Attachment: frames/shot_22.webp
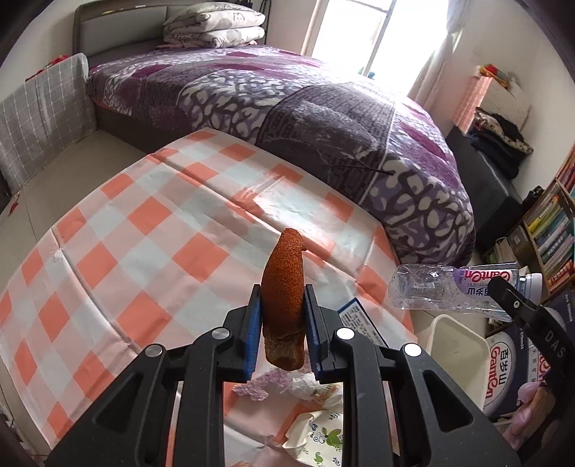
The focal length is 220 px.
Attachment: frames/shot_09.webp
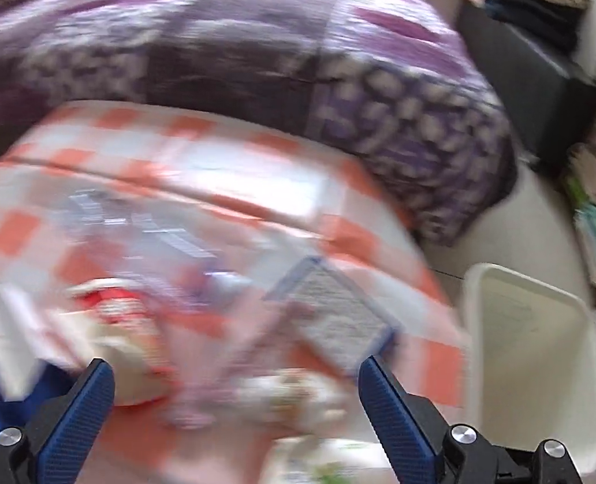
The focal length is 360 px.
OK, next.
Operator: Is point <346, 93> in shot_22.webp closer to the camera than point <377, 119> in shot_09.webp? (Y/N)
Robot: N
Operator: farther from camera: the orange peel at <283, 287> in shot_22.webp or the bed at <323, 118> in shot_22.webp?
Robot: bed
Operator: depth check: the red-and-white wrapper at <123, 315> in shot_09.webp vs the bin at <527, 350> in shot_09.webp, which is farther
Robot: bin
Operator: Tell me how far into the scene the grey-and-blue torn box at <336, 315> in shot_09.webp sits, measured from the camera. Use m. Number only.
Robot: 0.261
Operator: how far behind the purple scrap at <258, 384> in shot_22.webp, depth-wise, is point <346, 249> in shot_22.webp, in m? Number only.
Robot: 0.137
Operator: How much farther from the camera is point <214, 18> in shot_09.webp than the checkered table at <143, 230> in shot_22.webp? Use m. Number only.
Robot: 0.214
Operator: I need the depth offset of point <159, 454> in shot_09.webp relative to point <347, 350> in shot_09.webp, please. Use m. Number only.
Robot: -0.052
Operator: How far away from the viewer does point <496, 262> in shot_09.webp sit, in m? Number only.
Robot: 0.734
